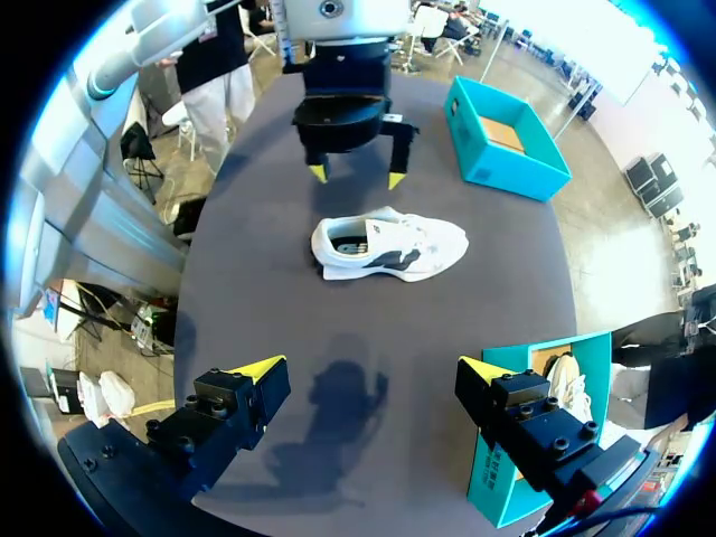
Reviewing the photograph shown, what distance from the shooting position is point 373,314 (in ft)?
1.38

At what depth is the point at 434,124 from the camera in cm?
60.0

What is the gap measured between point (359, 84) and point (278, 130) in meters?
0.54

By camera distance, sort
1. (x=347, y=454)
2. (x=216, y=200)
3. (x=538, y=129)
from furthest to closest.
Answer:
(x=538, y=129) → (x=216, y=200) → (x=347, y=454)

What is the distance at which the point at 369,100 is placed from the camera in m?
0.15

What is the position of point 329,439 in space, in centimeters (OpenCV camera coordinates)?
(-8.0, 29.6, 34.5)

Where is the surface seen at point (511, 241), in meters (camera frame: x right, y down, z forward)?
(0.336, -0.083, 0.500)

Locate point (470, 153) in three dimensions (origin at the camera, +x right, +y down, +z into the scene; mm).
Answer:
(238, -299, 490)

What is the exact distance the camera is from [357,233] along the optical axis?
1.349 ft

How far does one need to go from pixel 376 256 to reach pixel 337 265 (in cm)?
6.8

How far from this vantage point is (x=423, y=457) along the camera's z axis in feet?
1.13

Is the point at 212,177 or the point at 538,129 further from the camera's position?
the point at 212,177

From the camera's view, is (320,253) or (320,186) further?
(320,186)

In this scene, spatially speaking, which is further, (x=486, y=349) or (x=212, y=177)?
(x=212, y=177)

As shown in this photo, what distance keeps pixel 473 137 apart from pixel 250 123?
0.65 m

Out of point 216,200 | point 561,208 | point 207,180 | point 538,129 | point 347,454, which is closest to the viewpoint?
point 347,454

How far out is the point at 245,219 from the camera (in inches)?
17.73

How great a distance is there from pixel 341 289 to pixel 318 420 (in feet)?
0.81

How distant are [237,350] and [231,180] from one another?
0.41 meters

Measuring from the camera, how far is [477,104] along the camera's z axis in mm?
605

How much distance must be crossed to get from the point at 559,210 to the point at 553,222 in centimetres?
173.3

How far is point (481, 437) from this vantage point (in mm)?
351

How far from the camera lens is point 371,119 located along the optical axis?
14.2cm
